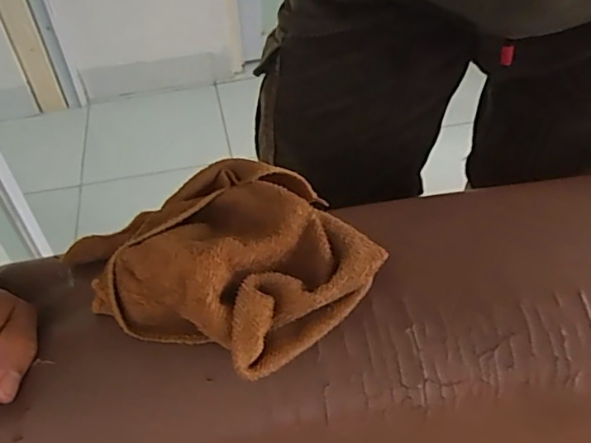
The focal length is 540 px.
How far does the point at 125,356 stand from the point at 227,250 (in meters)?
0.093

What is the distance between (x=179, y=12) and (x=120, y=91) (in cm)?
30.8

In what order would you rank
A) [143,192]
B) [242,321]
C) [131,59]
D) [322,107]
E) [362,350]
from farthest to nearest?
[131,59] → [143,192] → [322,107] → [362,350] → [242,321]

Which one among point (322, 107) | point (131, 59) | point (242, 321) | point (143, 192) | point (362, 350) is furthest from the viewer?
point (131, 59)

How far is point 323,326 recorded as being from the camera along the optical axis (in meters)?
0.278

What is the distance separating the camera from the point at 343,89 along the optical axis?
0.486 meters

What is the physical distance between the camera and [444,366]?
0.289 metres

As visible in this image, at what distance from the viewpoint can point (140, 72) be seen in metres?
1.697

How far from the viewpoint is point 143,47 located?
5.467 feet

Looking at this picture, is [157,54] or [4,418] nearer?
[4,418]

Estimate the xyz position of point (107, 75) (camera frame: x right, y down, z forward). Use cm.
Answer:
(-58.5, -45.3, 163.2)

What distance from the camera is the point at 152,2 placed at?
1.621 m

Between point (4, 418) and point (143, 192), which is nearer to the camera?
point (4, 418)

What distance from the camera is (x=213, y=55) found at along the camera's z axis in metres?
1.774

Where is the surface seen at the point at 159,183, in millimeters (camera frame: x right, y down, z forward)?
(-383, -108, 1480)

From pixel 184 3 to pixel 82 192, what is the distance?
0.711 m

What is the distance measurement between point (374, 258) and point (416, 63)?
0.247 meters

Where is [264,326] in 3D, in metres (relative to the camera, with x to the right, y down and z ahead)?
(-0.015, 0.050, 0.254)

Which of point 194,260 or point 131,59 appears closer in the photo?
point 194,260

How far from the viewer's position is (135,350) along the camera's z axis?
305 millimetres

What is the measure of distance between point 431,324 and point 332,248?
0.222ft

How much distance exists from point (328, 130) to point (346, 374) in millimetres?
270

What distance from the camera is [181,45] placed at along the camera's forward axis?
1.723m
